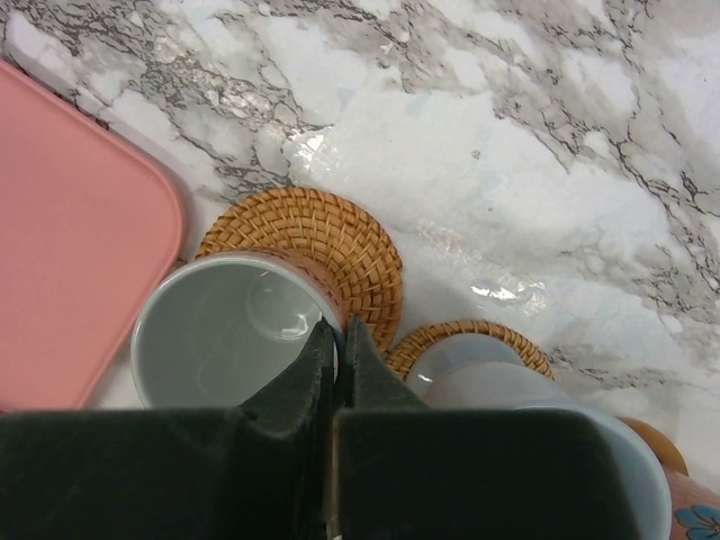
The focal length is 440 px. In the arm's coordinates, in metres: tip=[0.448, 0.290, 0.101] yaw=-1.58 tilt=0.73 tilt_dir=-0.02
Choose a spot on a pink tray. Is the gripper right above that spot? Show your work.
Pink tray: pixel (93, 219)
Going straight down, the gripper lands at: (350, 290)
Error right in the image ~ -0.127 m
Error up in the image ~ 0.037 m
Image right, in the arm's axes = (cos(yaw), sin(yaw)) = (cos(-1.58), sin(-1.58)) = (-0.009, -1.000)
Image up, in the arm's axes = (-sin(yaw), cos(yaw)) = (1.000, -0.009)
Move = error right * image right + error up * image up = -0.127 * (-0.009, -1.000) + 0.037 * (1.000, -0.009) = (0.038, 0.127) m
Goal = tip + move = (0.448, 0.290) + (0.038, 0.127) = (0.486, 0.417) m
Length of the move = sqrt(0.038**2 + 0.127**2) = 0.133 m
Lined up (within 0.02 m)? 0.133 >= 0.02, so no
